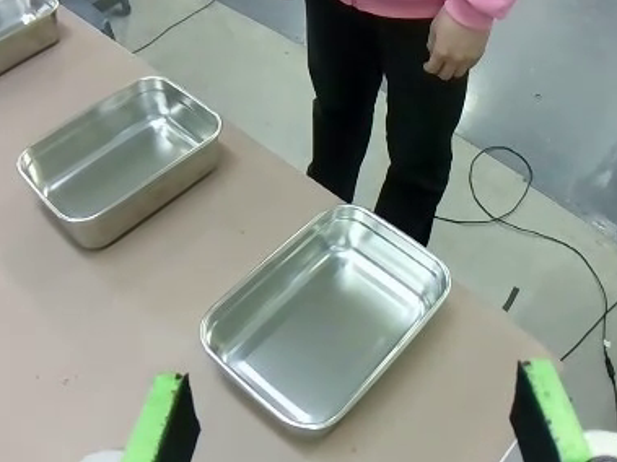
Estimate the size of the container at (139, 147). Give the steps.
Physical size: about 19.1 cm
Edge pixels: (48, 209), (204, 105)
Apparent size = sqrt((204 - 48)^2 + (209 - 105)^2) = 187 px
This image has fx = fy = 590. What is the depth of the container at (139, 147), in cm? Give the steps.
Depth = focal length * physical size / apparent size = 590 * 19.1 / 187 = 60.3 cm
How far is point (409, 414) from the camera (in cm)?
44.9
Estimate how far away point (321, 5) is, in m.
1.082
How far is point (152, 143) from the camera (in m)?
0.608
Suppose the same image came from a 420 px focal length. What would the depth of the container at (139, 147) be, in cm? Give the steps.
Depth = focal length * physical size / apparent size = 420 * 19.1 / 187 = 42.9 cm
